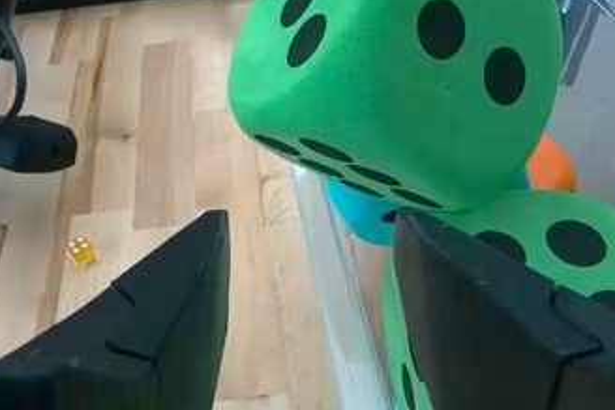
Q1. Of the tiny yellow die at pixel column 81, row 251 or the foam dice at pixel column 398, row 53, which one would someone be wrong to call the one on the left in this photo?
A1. The foam dice.

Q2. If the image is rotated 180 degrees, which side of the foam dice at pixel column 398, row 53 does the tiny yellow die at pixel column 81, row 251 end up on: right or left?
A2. Right.

